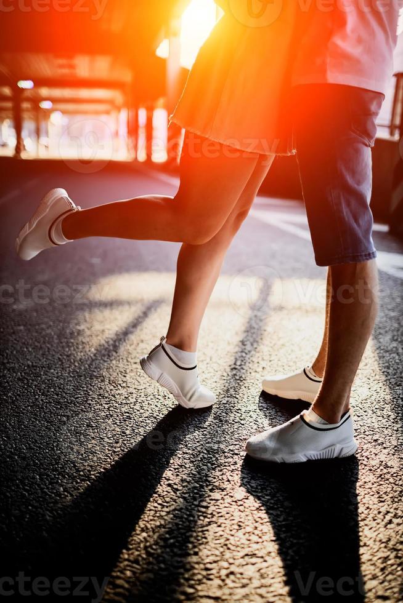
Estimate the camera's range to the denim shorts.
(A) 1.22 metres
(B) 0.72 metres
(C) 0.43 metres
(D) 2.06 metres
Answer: (D)
